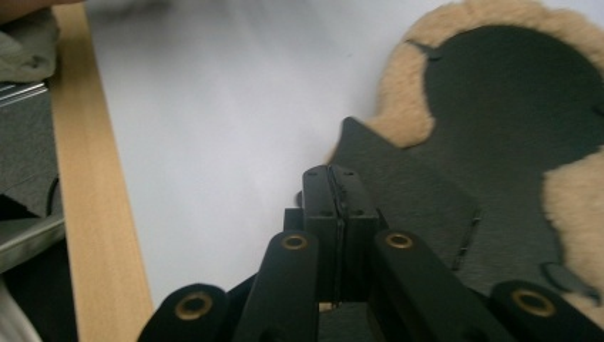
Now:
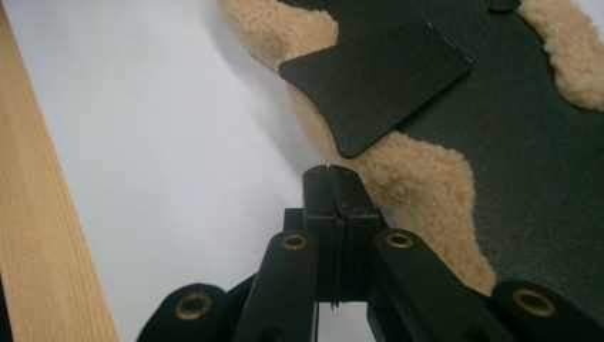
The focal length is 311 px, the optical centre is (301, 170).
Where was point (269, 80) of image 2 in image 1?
hidden
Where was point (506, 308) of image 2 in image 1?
on the gripper
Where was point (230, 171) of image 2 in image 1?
out of view
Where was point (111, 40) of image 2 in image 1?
[226, 212]
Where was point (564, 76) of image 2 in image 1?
out of view
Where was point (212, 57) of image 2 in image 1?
hidden
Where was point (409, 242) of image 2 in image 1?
on the gripper
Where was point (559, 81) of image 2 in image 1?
out of view
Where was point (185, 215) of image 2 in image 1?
out of view
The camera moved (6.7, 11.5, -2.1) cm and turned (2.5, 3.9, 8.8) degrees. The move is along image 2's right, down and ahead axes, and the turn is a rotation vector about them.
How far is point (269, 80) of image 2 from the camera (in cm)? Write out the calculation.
Same point in image 1: hidden, so can't triangulate
Depth by eye ≈ 16.7 cm
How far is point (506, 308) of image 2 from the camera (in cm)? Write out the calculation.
Same point in image 1: it moves with the camera, so can't triangulate
Depth by eye ≈ 5.4 cm
